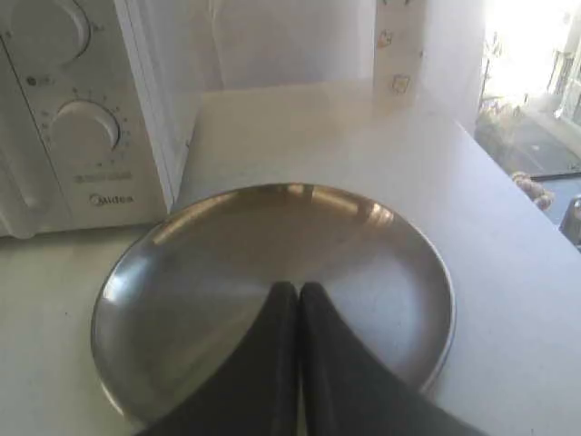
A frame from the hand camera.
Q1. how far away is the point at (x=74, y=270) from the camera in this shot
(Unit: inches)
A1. 12.8

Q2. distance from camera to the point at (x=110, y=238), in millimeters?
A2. 357

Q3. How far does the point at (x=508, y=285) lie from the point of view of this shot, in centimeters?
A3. 30.2

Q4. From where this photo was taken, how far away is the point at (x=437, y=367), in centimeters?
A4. 23.8

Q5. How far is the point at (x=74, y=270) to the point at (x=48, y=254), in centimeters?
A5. 3.3

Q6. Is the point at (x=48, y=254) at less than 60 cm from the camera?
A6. Yes.

